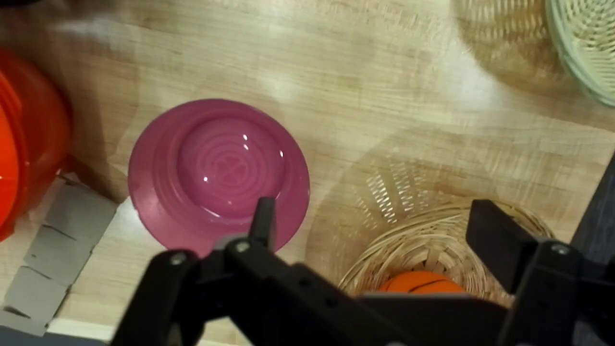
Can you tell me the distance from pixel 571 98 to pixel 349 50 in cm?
17.4

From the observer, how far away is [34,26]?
0.812 ft

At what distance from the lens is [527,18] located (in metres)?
0.251

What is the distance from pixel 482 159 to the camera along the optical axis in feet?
0.929

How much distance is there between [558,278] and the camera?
9.3cm

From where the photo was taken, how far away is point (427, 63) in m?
0.260

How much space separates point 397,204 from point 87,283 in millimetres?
281

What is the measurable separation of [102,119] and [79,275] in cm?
14.5

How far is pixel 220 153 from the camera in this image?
0.276 m

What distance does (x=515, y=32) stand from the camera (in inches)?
9.98

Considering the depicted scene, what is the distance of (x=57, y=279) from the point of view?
0.309 m

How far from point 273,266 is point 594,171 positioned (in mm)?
310

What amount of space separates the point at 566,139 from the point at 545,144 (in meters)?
0.016

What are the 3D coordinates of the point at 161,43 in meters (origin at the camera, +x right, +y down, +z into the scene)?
(-0.105, -0.093, 0.253)

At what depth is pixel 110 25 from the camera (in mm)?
249

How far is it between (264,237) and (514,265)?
9.0 cm

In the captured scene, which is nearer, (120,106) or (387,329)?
(387,329)

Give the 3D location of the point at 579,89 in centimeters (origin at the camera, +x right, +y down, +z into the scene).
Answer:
(20.5, -6.3, 26.6)

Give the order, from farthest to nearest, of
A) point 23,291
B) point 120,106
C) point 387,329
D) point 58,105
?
point 23,291
point 120,106
point 58,105
point 387,329

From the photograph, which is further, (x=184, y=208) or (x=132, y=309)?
(x=184, y=208)

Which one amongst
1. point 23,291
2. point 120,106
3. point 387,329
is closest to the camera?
point 387,329

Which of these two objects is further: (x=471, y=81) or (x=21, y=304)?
(x=21, y=304)

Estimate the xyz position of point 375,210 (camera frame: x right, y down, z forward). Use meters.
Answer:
(0.057, 0.031, 0.295)
